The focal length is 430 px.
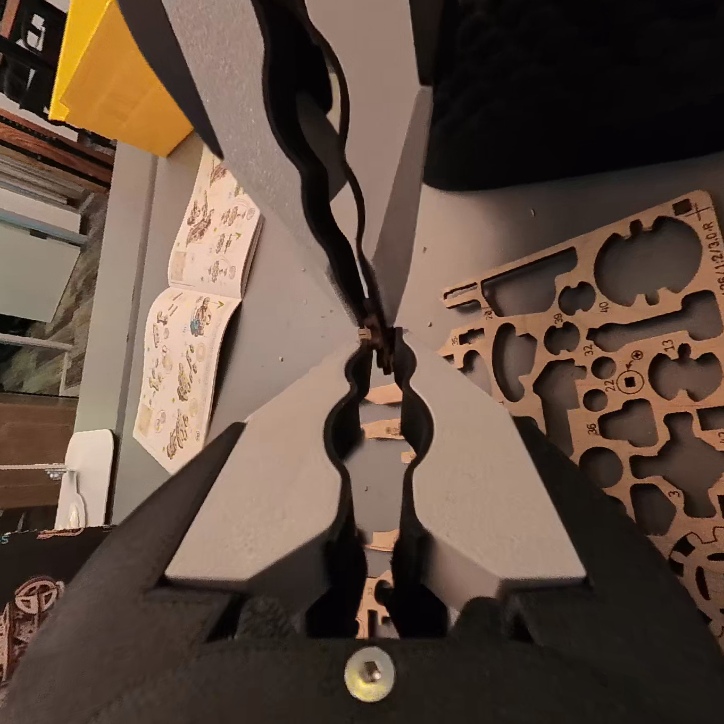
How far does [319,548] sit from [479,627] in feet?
0.09

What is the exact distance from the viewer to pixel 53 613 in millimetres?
62

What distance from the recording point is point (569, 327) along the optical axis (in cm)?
15.4

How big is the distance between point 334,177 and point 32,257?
14.984ft

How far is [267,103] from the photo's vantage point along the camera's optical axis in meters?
0.12

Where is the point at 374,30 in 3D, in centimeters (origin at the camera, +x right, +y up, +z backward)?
(0.3, 8.0, -10.6)

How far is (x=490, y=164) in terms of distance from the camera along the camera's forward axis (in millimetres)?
178

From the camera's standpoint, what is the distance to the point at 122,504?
0.42 meters

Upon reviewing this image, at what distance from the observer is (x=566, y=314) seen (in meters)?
0.15

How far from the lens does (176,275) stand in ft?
1.34

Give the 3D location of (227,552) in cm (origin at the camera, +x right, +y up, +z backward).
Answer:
(-2.1, -3.1, -6.8)

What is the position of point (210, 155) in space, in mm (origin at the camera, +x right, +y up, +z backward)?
(-139, 191, -415)

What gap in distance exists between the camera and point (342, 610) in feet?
0.66

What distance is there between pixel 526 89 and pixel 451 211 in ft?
0.18

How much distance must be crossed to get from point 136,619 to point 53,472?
552mm

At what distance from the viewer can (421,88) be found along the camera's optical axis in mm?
108

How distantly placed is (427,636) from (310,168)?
0.18m
